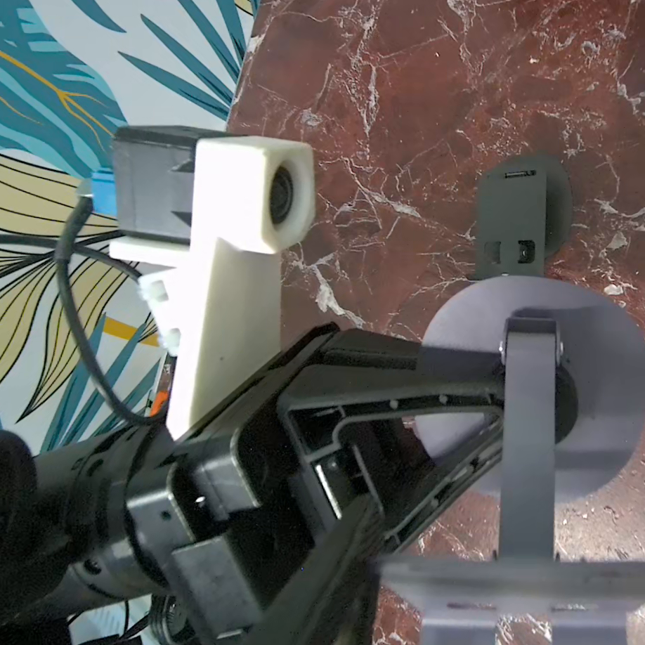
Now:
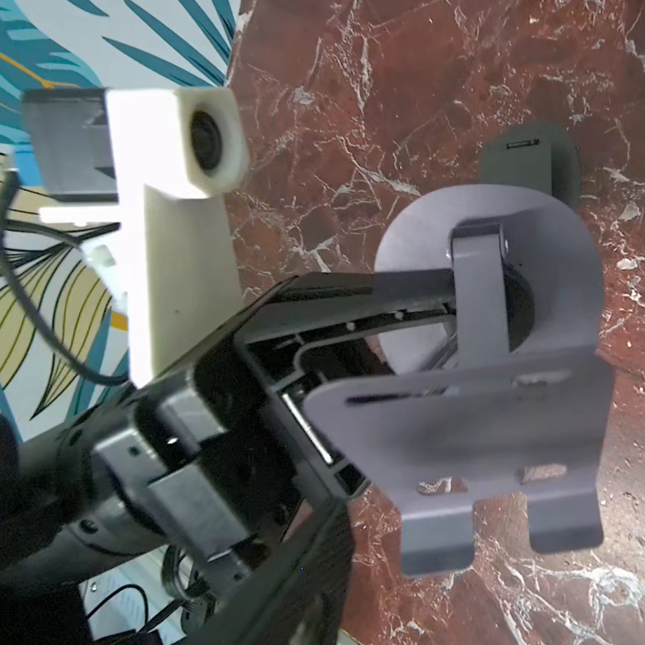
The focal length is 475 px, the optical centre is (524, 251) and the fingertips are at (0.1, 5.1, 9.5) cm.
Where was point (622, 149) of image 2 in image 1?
[611, 183]
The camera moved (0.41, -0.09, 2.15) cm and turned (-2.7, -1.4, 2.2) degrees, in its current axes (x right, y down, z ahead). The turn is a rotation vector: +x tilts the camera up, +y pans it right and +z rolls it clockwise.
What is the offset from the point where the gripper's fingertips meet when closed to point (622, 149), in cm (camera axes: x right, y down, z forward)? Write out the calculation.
Same point in image 1: (611, 183)
Lens distortion: small
Without the rotation = (611, 183) rotated by (2.7, 1.4, -2.2) degrees = (621, 156)
Disparity in y = 156 - 149 = 7 px, too small to triangulate
Estimated depth: about 31.8 cm
Right of the camera: about 6.5 cm
Down from the camera: about -6.4 cm
From the fingertips = (right, down, depth) - fingertips = (6.5, -6.4, 31.8) - (0.1, 5.1, 9.5) = (6.4, -11.5, 22.3) cm
Is that point where the fingertips would close? no
